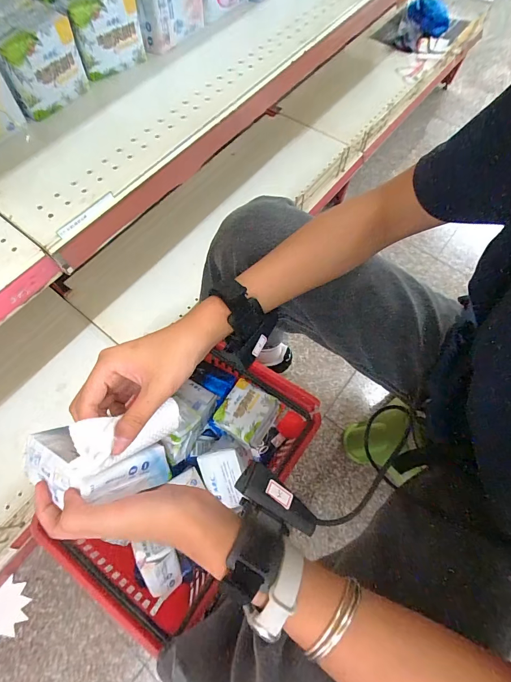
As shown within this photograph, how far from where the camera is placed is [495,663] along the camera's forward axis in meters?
0.238

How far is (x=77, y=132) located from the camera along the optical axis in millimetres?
427

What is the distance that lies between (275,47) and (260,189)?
1.173 feet

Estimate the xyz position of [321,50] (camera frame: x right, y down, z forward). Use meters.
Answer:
(0.110, -0.491, 0.569)

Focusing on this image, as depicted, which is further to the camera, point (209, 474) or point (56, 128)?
point (209, 474)

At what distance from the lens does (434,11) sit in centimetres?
99.9

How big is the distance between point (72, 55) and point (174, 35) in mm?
169

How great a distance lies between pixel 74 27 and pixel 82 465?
0.526m

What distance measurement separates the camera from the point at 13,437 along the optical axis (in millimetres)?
581

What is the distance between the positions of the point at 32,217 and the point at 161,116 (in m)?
0.216

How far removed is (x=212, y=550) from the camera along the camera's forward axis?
244 mm

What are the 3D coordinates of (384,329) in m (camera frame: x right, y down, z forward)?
(0.173, -0.015, 0.468)

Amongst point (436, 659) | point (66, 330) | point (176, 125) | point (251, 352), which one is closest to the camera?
point (436, 659)

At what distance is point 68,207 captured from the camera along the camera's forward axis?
373mm

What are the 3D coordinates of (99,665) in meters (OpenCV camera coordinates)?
(-0.287, 0.593, 0.600)

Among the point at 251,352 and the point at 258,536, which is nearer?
the point at 258,536

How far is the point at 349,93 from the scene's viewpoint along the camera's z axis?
37.17 inches

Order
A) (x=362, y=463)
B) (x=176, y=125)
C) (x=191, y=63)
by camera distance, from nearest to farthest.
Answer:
(x=176, y=125) → (x=191, y=63) → (x=362, y=463)

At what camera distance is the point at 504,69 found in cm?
154.2

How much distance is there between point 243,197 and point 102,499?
75.4 cm

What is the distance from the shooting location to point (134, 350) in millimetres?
277

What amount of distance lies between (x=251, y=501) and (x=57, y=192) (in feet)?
1.309

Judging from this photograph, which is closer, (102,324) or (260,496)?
(260,496)
